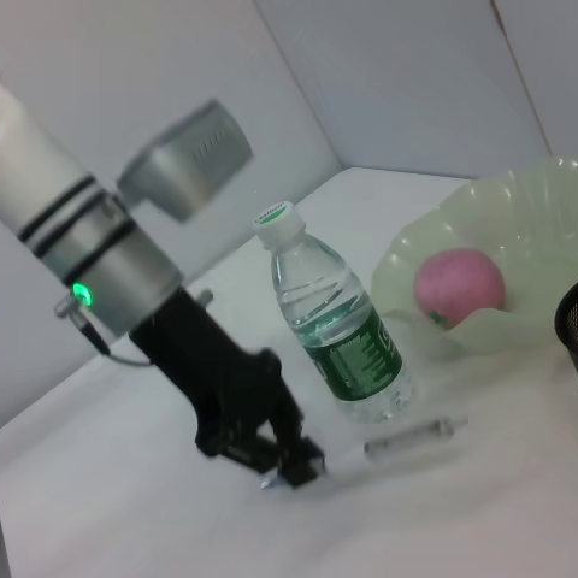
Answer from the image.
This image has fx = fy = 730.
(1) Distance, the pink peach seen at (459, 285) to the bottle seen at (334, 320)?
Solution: 11.0 centimeters
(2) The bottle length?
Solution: 18.1 centimeters
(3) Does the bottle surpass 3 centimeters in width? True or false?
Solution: true
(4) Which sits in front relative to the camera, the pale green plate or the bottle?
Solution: the bottle
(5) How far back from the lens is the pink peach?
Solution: 55.0 centimeters
